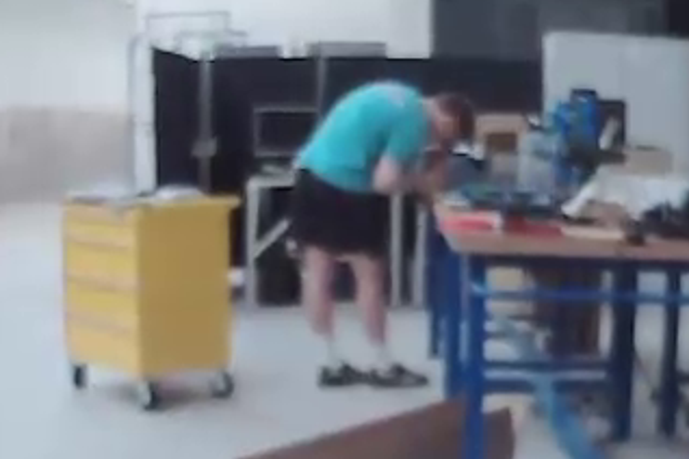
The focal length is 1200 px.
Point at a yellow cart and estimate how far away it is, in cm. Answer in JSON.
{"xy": [146, 260], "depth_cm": 465.5}
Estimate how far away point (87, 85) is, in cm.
1005.8
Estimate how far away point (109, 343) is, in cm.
486.2
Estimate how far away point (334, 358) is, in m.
5.595
